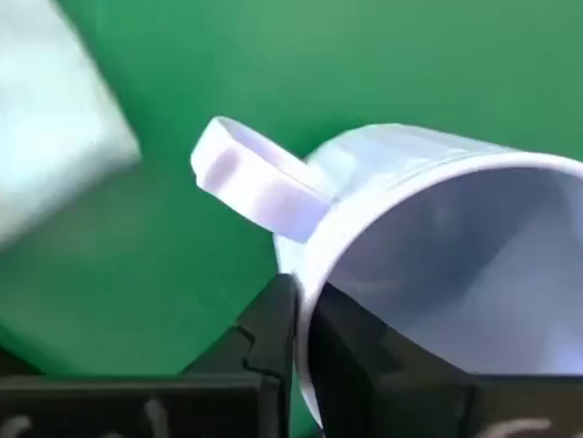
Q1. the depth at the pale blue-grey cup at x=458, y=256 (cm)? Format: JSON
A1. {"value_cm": 15.9}

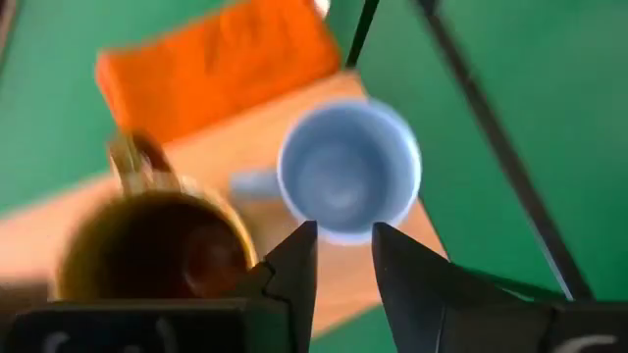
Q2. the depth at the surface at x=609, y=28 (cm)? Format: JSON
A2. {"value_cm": 40.5}

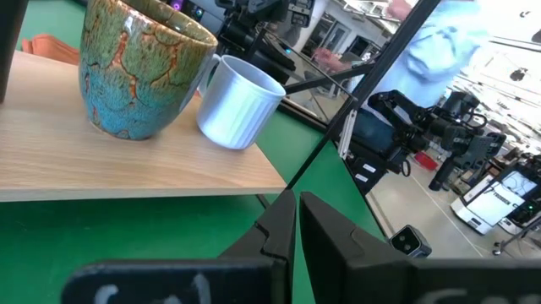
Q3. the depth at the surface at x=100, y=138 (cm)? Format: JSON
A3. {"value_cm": 23.9}

